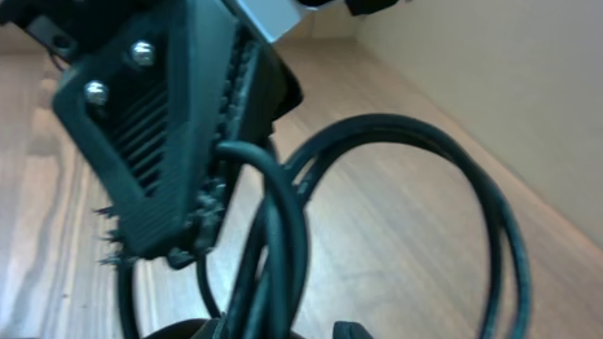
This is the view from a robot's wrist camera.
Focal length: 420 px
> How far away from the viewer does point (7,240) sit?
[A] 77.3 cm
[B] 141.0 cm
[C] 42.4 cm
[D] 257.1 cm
[C]
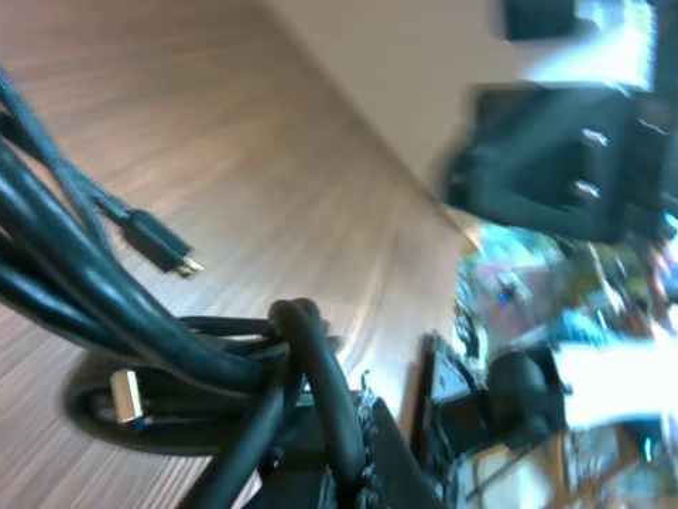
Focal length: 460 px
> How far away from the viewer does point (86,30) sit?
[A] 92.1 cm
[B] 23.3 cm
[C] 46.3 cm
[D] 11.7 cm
[C]
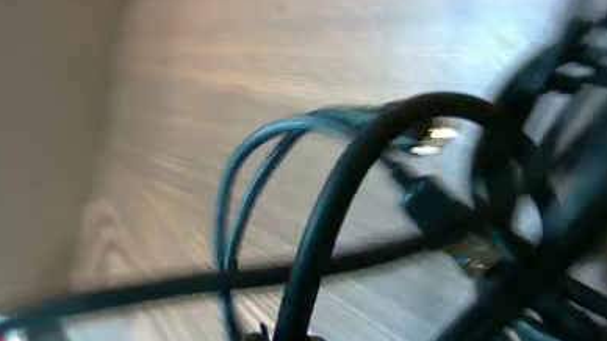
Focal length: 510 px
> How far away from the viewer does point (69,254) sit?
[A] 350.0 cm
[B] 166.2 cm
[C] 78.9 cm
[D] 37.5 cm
[C]
